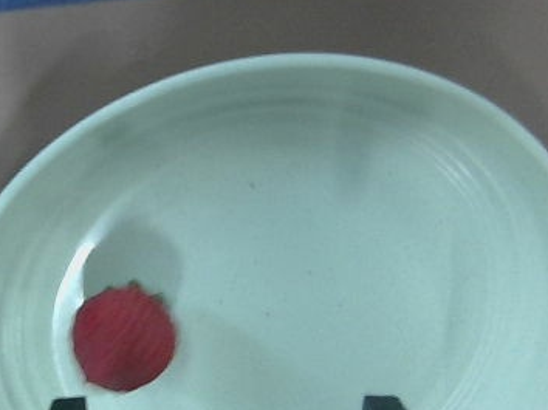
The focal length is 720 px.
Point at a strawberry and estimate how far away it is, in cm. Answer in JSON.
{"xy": [123, 325], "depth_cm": 22.0}
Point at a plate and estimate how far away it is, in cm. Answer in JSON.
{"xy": [350, 231], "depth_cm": 21.7}
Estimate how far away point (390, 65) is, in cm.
17.7
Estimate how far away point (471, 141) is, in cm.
19.4
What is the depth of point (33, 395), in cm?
23.0
